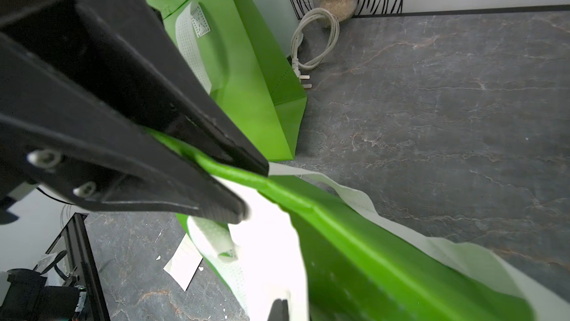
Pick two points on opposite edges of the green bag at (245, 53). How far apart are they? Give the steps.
Physical span: about 9.8 cm
Edges: (209, 78), (273, 36)
Span in the image = sqrt((273 - 209)^2 + (78 - 36)^2) = 77 px
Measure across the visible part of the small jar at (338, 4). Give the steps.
Physical span: about 7.9 cm
Edges: (314, 4), (356, 4)
Span in the image = 356 - 314 = 42 px
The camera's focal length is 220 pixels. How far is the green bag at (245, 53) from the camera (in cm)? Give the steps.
Depth = focal length * physical span / span in the image = 220 * 9.8 / 77 = 28.0 cm
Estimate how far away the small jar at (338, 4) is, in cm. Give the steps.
Depth = focal length * physical span / span in the image = 220 * 7.9 / 42 = 41.4 cm
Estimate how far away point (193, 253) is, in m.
0.381
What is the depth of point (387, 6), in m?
0.417
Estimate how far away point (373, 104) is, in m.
0.332
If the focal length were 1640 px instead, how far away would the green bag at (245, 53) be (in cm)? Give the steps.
Depth = focal length * physical span / span in the image = 1640 * 9.8 / 77 = 208.7 cm
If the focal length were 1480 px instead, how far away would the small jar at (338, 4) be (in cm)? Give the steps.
Depth = focal length * physical span / span in the image = 1480 * 7.9 / 42 = 278.4 cm
